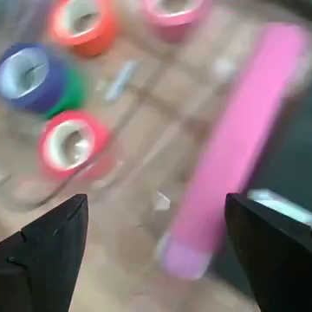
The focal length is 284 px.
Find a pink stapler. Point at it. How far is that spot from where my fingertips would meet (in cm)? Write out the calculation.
Where the fingertips would meet: pixel (160, 204), depth ≈ 10.9 cm
Pink stapler: pixel (232, 148), depth ≈ 17.5 cm
Forward = object depth − fingertip depth = 17.5 − 10.9 = 6.6 cm
Right of the fingertips ≈ 5.1 cm
Down from the fingertips ≈ -2.3 cm
Straight-line distance = √(forward² + right² + down²) = √(6.6² + 5.1² + (-2.3)²) = 8.7 cm
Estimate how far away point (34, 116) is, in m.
0.300
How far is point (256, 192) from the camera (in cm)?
23.0
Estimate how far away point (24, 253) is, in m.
0.064
